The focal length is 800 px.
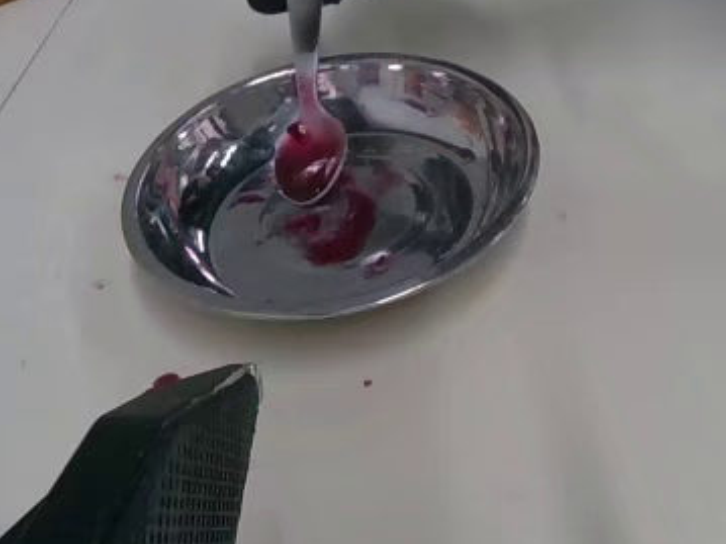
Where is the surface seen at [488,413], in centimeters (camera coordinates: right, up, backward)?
(3.5, -4.0, -21.9)

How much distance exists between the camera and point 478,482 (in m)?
0.204

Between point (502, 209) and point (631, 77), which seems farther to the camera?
point (631, 77)

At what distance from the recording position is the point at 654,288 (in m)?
0.239

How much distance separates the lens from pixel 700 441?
19.8 cm

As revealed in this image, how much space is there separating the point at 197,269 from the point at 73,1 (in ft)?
0.938

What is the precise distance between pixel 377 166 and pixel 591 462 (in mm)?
144

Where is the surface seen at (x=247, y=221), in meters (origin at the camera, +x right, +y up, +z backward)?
(-0.040, 0.017, -0.296)

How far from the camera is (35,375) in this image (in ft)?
0.880

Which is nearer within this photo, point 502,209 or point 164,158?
point 502,209

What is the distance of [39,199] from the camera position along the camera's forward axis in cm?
34.3

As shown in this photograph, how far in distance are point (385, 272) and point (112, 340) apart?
9.1 centimetres

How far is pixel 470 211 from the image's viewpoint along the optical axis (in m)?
0.271

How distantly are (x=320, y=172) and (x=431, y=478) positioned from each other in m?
0.124

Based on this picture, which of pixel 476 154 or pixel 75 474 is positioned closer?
pixel 75 474

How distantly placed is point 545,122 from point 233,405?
9.66 inches

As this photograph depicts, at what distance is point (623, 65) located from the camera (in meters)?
0.330

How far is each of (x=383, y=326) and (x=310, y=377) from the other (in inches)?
1.08

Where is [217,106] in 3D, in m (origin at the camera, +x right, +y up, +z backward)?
(-0.053, 0.061, -0.313)

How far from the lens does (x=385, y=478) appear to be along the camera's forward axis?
21.1 cm

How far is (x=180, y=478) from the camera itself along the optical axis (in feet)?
0.253

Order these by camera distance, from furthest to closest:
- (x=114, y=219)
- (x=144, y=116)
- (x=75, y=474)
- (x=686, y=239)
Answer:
1. (x=144, y=116)
2. (x=114, y=219)
3. (x=686, y=239)
4. (x=75, y=474)

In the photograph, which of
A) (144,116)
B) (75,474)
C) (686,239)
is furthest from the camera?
(144,116)
